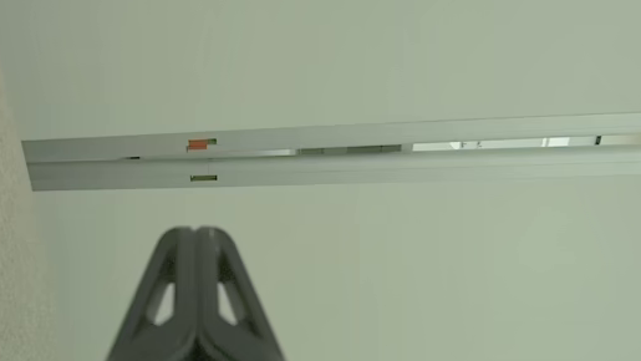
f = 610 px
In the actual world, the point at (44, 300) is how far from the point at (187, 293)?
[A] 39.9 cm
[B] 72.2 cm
A

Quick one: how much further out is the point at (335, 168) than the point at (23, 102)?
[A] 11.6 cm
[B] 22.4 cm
A

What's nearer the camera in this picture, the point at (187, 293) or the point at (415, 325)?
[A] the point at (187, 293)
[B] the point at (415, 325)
A

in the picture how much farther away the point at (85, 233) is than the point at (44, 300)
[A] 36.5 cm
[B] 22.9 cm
A

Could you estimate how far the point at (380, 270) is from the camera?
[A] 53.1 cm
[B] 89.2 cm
B

